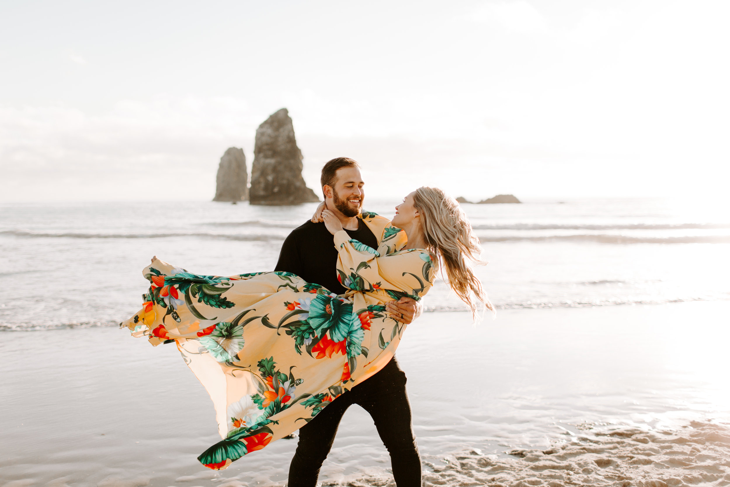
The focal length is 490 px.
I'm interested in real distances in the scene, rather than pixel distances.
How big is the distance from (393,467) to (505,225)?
26.2 meters

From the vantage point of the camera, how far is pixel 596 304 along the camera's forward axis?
848 centimetres

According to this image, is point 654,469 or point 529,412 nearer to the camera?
point 654,469

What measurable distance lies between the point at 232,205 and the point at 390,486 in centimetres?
6565

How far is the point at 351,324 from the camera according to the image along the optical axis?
240 cm

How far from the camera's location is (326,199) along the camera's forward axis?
9.20 ft

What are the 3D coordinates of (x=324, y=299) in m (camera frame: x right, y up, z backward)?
(-0.20, -0.28, -2.46)

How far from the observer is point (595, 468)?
322 cm

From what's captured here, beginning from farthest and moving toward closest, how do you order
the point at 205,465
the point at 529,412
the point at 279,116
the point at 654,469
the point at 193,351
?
1. the point at 279,116
2. the point at 529,412
3. the point at 654,469
4. the point at 193,351
5. the point at 205,465

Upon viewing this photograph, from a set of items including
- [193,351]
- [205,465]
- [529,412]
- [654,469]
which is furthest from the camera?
[529,412]

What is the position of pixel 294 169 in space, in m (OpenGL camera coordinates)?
(-9.01, 9.44, -62.69)

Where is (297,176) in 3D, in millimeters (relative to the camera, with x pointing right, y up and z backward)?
(-8635, 8617, -62688)

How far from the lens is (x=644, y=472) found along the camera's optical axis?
3.17m

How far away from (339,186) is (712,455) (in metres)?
3.17

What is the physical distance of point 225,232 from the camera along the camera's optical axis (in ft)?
79.7

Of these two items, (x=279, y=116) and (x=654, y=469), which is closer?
(x=654, y=469)

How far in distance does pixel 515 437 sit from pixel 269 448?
6.14 ft

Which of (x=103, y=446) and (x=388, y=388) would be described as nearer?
(x=388, y=388)

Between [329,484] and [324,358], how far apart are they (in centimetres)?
126

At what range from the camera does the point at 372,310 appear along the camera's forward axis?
2.45m

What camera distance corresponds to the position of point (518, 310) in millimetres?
8031

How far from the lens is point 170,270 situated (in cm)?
261

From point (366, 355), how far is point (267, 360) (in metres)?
0.49
